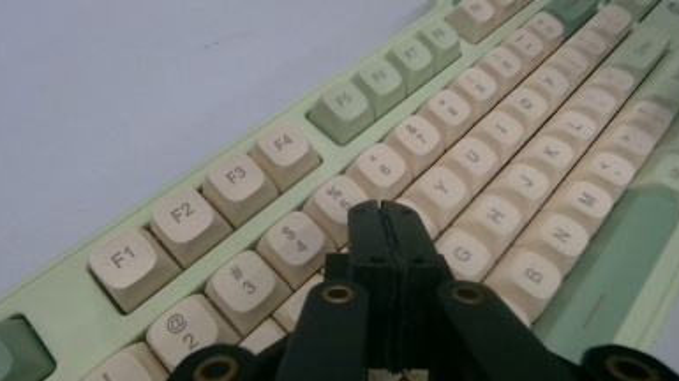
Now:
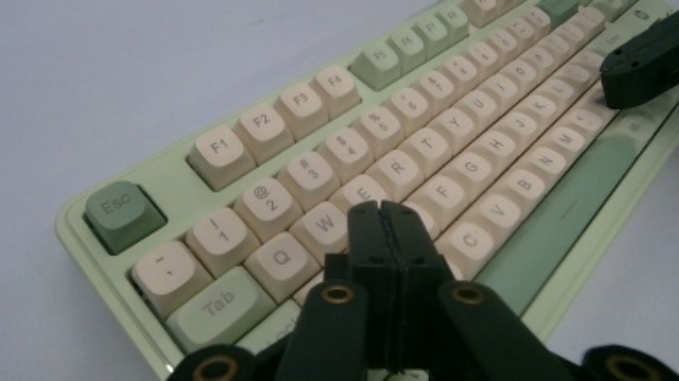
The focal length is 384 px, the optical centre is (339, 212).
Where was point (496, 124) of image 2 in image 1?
[495, 182]
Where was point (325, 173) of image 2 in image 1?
[265, 285]
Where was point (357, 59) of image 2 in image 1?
[315, 105]
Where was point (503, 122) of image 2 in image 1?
[505, 179]
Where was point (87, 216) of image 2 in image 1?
out of view
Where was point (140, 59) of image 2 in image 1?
[69, 103]
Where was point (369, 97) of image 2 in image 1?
[333, 154]
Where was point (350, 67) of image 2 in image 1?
[308, 115]
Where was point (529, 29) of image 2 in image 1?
[537, 43]
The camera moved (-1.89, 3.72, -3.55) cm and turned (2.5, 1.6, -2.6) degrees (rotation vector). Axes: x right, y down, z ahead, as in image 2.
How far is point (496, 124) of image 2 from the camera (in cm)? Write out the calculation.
Match in image 1: (495, 182)
Lens distortion: small
Without the rotation = (495, 182) rotated by (-2.5, -1.6, 2.6) degrees = (483, 206)
Shift in y = 206 - 124 = 82 px
Pixels from centre = 206 - 212 = -6 px
Depth = (focal length * move down - pixels from centre * move ahead) / shift = (384 * 3.72 - (-6) * (-3.55)) / 82 = (1428.48 - 21.3) / 82 = 1407.18 / 82 = 17.2 cm
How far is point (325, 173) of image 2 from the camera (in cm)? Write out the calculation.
Match in image 1: (265, 285)
Lens distortion: small
Without the rotation = (265, 285) rotated by (-2.5, -1.6, 2.6) degrees = (249, 299)
Shift in y = 299 - 173 = 126 px
Pixels from centre = 299 - 212 = 87 px
Depth = (focal length * move down - pixels from centre * move ahead) / shift = (384 * 3.72 - 87 * (-3.55)) / 126 = (1428.48 - (-308.85)) / 126 = 1737.33 / 126 = 13.8 cm
